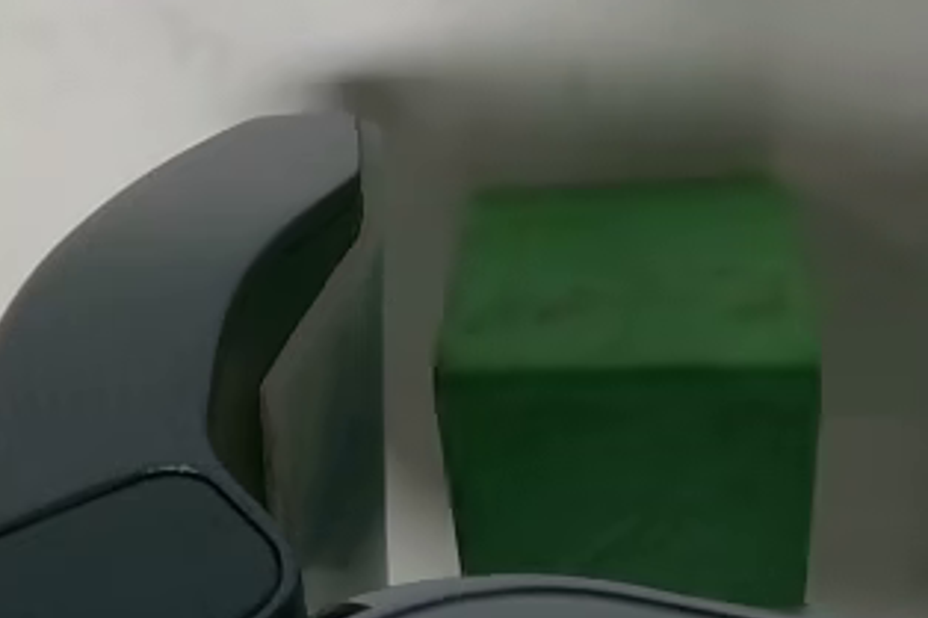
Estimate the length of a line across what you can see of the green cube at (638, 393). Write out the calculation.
Real size ≈ 3.7 cm
Endpoints: (438, 393), (817, 393)
Size in pixels = 817 − 438 = 379 px
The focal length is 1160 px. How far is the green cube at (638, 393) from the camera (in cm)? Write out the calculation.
Distance = focal length × real size / size in pixels = 1160 × 3.7 / 379 = 11.3 cm
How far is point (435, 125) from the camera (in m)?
0.15
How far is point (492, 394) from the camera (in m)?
0.12
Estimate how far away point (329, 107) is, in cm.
14.7
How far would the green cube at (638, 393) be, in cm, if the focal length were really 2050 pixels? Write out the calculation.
Distance = focal length × real size / size in pixels = 2050 × 3.7 / 379 = 20.0 cm
